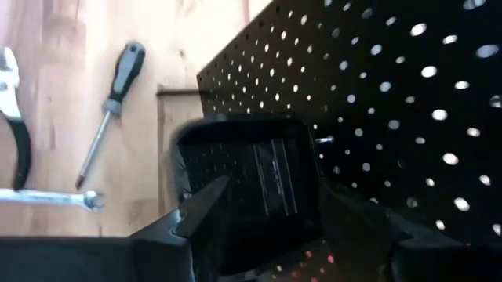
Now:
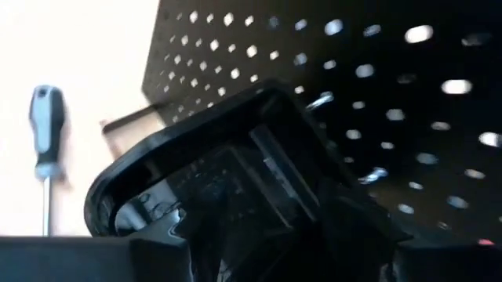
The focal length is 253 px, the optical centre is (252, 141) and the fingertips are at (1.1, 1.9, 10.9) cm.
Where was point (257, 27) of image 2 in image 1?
[306, 76]
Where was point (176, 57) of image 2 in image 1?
[239, 66]
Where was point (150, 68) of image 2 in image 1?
[215, 64]
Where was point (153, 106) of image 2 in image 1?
[200, 91]
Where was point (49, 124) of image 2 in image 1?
[128, 74]
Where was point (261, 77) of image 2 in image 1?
[293, 107]
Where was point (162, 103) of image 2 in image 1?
[210, 92]
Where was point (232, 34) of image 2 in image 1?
[286, 71]
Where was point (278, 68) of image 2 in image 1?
[306, 106]
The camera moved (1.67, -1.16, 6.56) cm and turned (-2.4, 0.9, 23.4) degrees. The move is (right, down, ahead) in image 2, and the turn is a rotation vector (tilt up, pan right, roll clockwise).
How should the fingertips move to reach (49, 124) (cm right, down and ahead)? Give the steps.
Same point in image 1: (128, 74)
Lens distortion: small
Corrected for the turn = (128, 74) rotated by (2.4, -0.9, -23.4) degrees = (103, 119)
Parallax in x = 103 - 49 = 54 px
Pixels from centre = 103 - 252 = -149 px
Depth = (focal length * move right - pixels from centre * move ahead) / parallax = (253 * 1.67 - (-149) * 6.56) / 54 = (422.51 - (-977.44)) / 54 = 1399.95 / 54 = 25.9 cm
Right of the camera: about -21.1 cm
Down from the camera: about -1.7 cm
From the fingertips = (right, down, depth) - fingertips = (-21.1, -1.7, 25.9) - (1.1, 1.9, 10.9) = (-22.2, -3.6, 15.0) cm
Is that point where the fingertips would close? no
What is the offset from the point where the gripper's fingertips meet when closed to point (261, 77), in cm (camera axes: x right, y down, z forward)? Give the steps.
Same point in image 1: (293, 107)
Lens distortion: small
Corrected for the turn = (293, 107) rotated by (2.4, -0.9, -23.4) degrees = (270, 84)
Parallax in x = 270 - 261 = 9 px, too small to triangulate
Depth by eye: about 16.7 cm
Right of the camera = (x - centre x) * depth / focal length = (261 - 252) * 16.7 / 253 = 0.6 cm
Down from the camera = (y - centre y) * depth / focal length = (77 - 141) * 16.7 / 253 = -4.2 cm
From the fingertips = (right, down, depth) - fingertips = (0.6, -4.2, 16.7) - (1.1, 1.9, 10.9) = (-0.5, -6.1, 5.8) cm
Is that point where the fingertips would close? no
